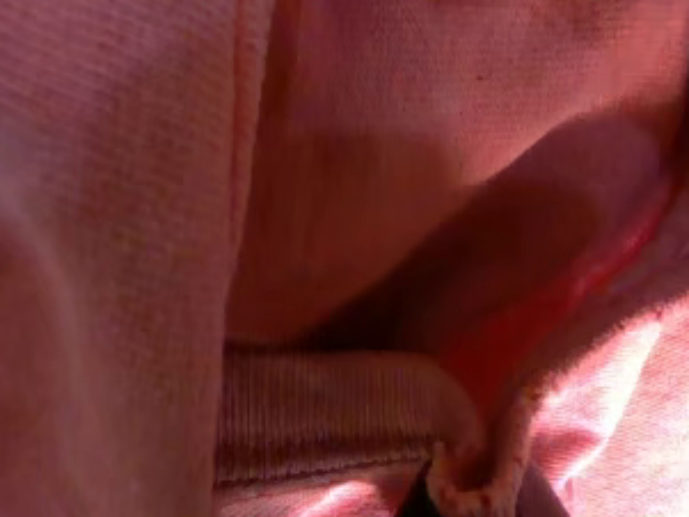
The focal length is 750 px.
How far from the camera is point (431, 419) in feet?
0.318

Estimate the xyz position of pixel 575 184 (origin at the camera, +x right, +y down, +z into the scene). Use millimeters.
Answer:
(34, -11, 106)

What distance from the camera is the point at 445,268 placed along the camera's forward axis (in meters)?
0.110

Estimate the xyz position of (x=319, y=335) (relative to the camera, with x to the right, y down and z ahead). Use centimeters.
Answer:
(-0.3, 1.1, 11.3)

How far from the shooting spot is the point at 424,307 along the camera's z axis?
0.363 ft

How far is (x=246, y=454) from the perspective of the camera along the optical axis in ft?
0.329

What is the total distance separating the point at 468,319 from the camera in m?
0.109

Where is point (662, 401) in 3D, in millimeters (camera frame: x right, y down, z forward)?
(52, 23, 115)

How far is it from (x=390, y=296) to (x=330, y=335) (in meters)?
0.010

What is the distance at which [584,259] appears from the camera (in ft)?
0.348

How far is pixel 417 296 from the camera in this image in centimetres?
11.1

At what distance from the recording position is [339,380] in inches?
4.01

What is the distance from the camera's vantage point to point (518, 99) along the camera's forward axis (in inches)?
3.87
